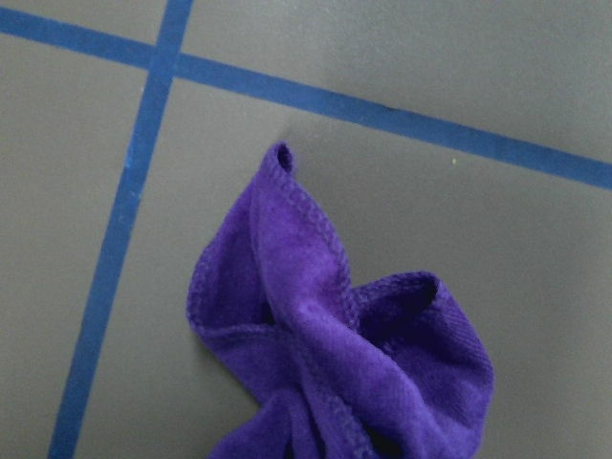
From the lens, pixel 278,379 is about 15.6 centimeters away.
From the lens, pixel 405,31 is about 17.7 centimeters away.
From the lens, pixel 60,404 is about 17.2 centimeters away.
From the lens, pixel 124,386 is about 17.3 centimeters away.
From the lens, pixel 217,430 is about 17.3 centimeters away.
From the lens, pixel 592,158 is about 17.8 centimeters away.
